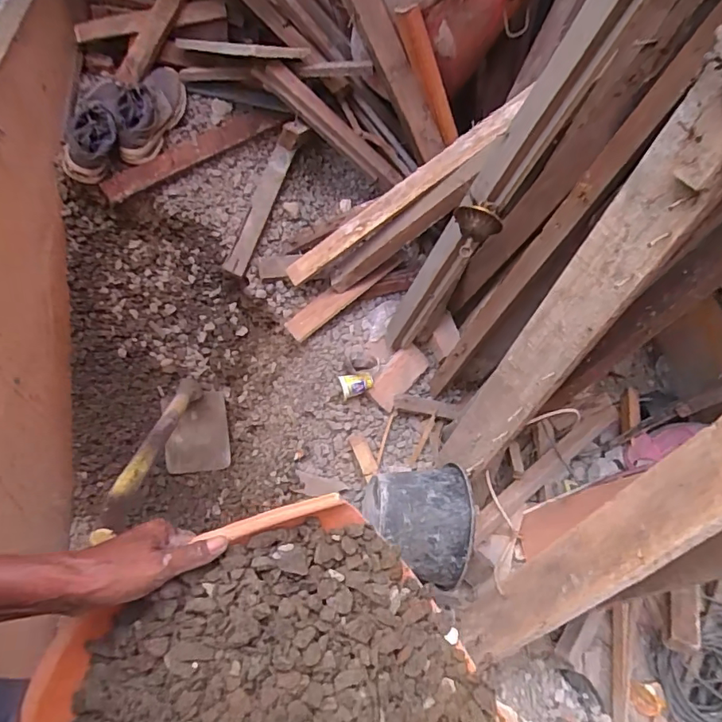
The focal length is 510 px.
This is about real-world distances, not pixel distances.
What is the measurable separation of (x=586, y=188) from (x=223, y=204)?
909mm

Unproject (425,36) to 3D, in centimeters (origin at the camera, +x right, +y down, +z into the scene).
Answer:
(13.6, -68.3, 107.3)

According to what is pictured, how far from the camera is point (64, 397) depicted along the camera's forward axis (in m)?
1.24

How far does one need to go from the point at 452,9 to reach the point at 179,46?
73.5 cm

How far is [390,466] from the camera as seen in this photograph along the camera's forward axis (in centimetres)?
133.7

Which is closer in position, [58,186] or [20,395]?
[20,395]

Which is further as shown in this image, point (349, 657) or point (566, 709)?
point (566, 709)

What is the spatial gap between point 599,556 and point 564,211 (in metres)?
0.61

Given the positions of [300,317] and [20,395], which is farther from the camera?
[300,317]

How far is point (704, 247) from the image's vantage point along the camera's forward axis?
0.90 meters

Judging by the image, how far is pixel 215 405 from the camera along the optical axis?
4.703 ft

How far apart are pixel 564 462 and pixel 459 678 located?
99.5 cm

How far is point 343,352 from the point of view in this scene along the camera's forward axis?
4.376 feet

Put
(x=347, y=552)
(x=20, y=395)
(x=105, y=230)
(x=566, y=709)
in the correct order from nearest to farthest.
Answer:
(x=347, y=552) → (x=20, y=395) → (x=566, y=709) → (x=105, y=230)

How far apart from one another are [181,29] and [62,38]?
295mm

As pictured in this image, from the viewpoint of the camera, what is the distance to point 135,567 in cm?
44.7

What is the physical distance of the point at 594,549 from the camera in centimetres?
89.6

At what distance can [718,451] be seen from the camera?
29.15 inches

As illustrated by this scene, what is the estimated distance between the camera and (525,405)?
41.36 inches

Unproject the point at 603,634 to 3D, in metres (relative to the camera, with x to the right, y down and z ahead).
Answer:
(0.571, 0.644, 1.204)

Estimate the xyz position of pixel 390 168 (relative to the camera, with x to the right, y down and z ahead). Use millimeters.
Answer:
(78, -514, 1367)

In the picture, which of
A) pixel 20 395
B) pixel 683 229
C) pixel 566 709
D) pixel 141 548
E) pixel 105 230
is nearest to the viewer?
pixel 141 548

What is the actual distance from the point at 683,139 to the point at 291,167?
984mm
